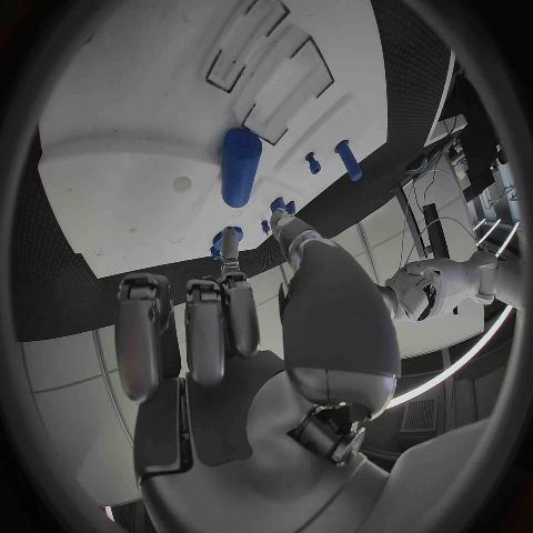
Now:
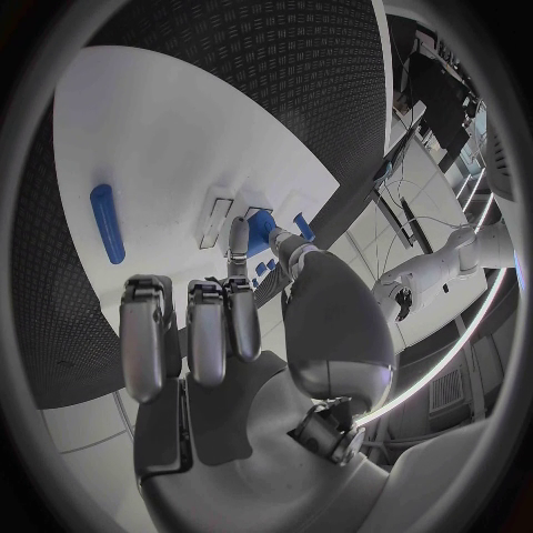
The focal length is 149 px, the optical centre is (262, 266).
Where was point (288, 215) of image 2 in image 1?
[332, 135]
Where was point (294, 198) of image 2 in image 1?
[346, 112]
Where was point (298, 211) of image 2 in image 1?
[342, 140]
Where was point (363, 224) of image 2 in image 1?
[377, 222]
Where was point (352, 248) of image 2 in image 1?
[361, 242]
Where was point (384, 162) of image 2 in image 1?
[421, 155]
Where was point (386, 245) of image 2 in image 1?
[397, 251]
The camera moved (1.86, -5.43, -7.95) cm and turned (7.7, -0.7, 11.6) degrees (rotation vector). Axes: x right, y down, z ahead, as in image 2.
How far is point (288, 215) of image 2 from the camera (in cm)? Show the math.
In image 1: (332, 135)
Lens distortion: too large to triangulate
Depth by eye ≈ 23.7 cm
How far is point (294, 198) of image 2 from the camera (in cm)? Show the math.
In image 1: (346, 112)
Lens distortion: too large to triangulate
Depth by eye ≈ 21.3 cm
